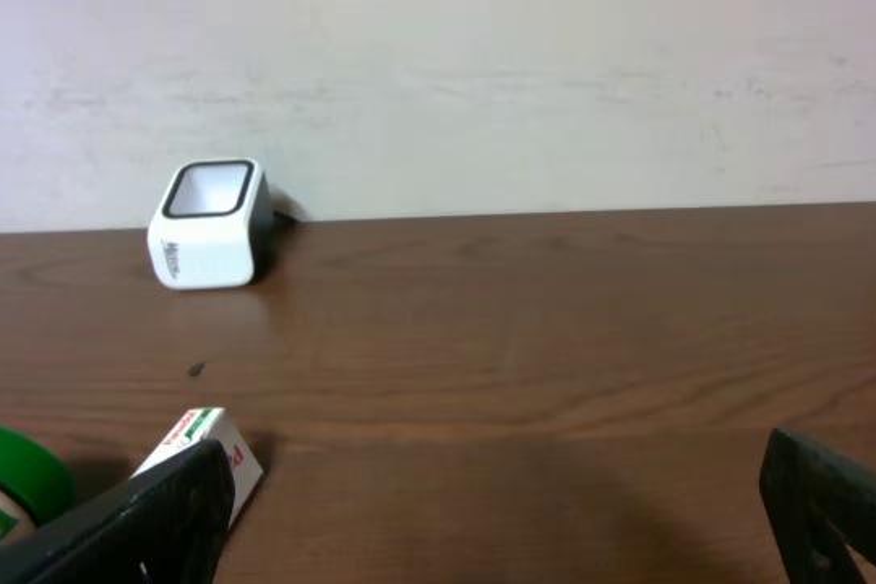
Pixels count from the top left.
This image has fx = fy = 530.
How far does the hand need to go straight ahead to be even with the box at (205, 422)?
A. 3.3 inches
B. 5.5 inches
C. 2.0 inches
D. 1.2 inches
B.
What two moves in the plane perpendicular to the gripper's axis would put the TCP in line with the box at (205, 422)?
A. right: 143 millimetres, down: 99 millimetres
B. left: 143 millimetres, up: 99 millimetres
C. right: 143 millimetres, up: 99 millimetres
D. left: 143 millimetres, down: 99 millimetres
D.
